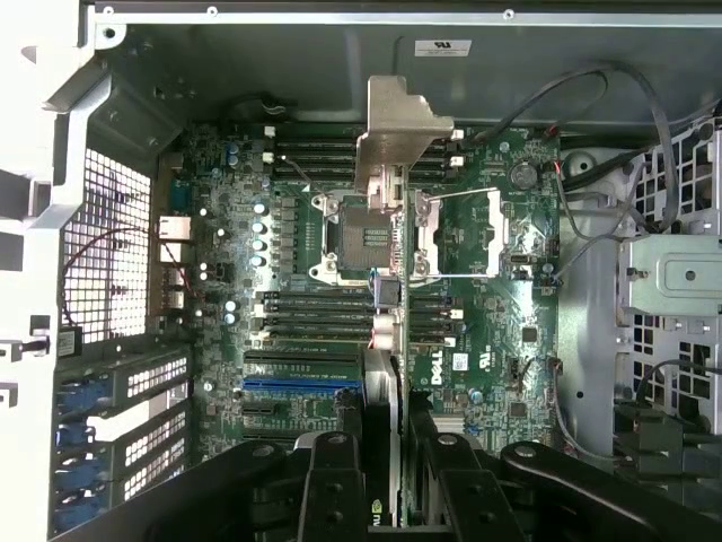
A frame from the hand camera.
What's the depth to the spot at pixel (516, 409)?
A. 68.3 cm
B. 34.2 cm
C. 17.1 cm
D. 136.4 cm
B
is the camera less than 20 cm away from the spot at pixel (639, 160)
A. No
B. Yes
A
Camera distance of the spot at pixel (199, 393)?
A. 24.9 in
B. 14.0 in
B
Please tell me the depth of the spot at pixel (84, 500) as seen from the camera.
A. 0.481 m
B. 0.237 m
B
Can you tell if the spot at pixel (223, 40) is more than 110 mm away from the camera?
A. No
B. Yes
B
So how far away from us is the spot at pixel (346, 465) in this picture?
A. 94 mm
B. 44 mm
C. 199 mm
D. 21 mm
A
